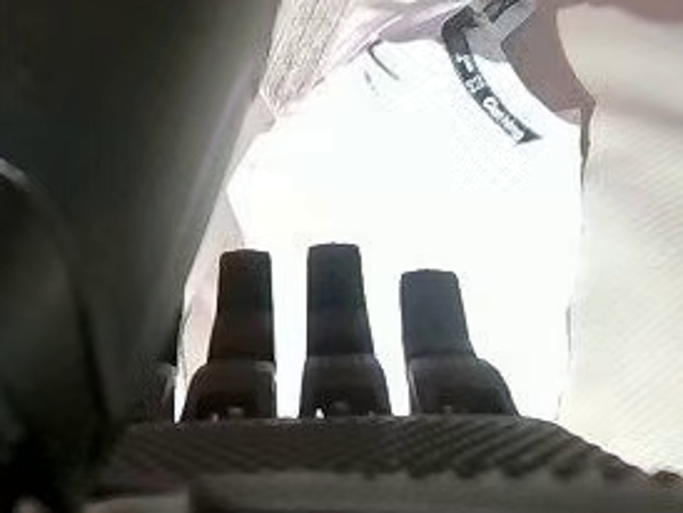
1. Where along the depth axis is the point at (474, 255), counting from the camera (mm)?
411
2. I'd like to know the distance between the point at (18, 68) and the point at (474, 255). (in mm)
366
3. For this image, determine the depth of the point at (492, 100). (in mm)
383
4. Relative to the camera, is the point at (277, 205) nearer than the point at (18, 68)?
no
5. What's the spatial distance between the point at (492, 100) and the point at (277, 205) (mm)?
143
